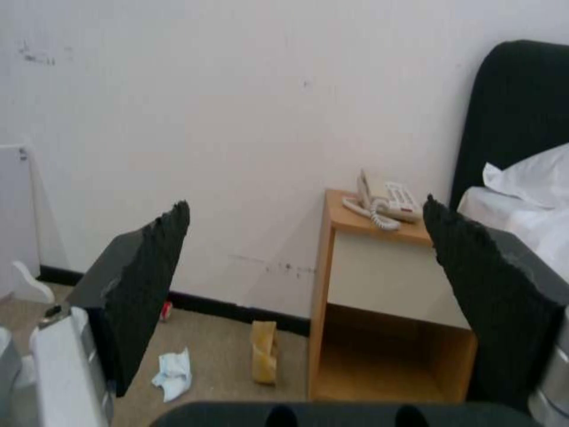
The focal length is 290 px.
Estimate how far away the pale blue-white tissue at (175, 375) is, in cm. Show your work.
True span ~ 11.4 cm
Edges: (152, 382), (190, 371)
Span in the image = sqrt((190 - 152)**2 + (382 - 371)**2) = 40 px
Distance from the camera = focal length * true span / span in the image = 290 * 11.4 / 40 = 82.7 cm
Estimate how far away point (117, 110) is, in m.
1.07
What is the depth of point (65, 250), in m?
1.20
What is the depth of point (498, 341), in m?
0.09
